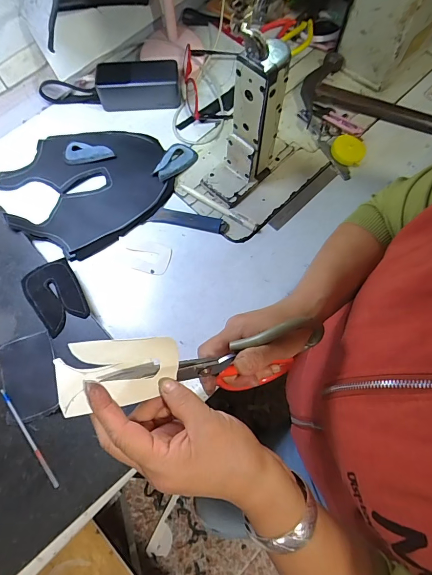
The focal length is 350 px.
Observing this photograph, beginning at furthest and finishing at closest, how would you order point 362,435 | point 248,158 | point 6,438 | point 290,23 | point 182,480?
point 290,23 → point 248,158 → point 6,438 → point 362,435 → point 182,480

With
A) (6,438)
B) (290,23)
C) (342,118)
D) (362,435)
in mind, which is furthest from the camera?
(290,23)

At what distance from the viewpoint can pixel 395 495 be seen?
0.782 feet

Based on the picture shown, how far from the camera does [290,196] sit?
1.682 feet

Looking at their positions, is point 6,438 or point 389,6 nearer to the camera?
point 6,438

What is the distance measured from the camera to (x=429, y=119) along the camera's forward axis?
54.4 cm

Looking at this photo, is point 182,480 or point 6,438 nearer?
point 182,480

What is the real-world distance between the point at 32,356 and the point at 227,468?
0.30 m

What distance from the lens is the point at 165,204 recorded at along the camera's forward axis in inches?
20.04

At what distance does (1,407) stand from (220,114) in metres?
0.51

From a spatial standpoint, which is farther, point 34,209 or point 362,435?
point 34,209

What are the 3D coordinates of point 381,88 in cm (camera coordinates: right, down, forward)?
(27.4, -32.9, 57.4)

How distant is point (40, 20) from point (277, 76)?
306mm

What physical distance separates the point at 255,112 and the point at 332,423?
346 millimetres

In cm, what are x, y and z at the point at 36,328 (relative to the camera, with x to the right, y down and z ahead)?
(-22.2, 5.0, 42.9)

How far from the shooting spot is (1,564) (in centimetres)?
35.1

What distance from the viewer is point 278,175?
0.52 metres

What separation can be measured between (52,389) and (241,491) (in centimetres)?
27.2

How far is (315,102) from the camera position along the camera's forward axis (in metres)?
0.55

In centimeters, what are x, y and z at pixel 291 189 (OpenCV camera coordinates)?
(11.2, -14.7, 51.7)

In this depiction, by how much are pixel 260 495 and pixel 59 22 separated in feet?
2.15

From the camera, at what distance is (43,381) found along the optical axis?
1.337ft

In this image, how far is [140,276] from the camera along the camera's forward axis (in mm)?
477
